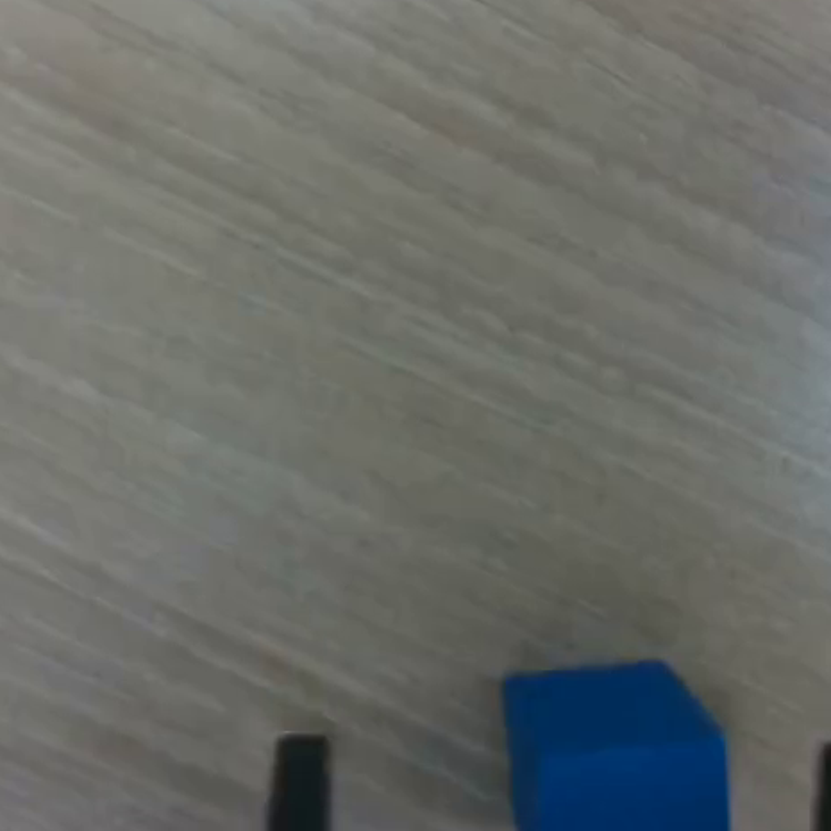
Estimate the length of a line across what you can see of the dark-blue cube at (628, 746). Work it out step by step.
Actual size ≈ 3.0 cm
Endpoints: (508, 746), (724, 746)
Size in the image = 724 - 508 = 216 px
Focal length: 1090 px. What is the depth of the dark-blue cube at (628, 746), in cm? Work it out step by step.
Depth = focal length * actual size / size in the image = 1090 * 3.0 / 216 = 15.1 cm
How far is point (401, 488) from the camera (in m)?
0.161
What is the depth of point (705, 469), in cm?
16.2
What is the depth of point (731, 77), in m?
0.153
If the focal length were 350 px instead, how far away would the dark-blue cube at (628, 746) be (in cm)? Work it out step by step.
Depth = focal length * actual size / size in the image = 350 * 3.0 / 216 = 4.9 cm
